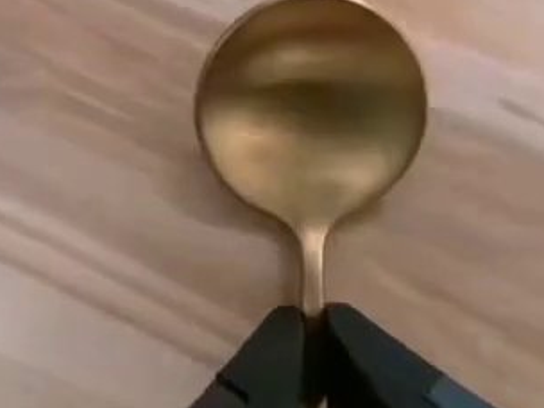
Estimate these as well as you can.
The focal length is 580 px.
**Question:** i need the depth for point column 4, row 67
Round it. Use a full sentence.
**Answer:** From where the picture was taken, point column 4, row 67 is about 11 cm away.

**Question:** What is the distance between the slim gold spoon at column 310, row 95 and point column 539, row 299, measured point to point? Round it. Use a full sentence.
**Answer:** The distance separating the slim gold spoon at column 310, row 95 and point column 539, row 299 is roughly 6 cm.

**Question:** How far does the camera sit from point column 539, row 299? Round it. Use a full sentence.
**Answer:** Along the camera's viewing axis, point column 539, row 299 is 11 cm out.

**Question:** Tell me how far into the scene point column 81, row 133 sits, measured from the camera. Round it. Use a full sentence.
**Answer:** Point column 81, row 133 is at a depth of 11 cm.

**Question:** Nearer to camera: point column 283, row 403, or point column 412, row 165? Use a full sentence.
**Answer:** Comparing how far point column 283, row 403 and point column 412, row 165 are from the camera, the nearer is point column 283, row 403.

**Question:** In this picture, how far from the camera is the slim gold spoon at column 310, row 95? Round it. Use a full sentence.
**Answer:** In this image, the depth of the slim gold spoon at column 310, row 95 is roughly 10 cm.

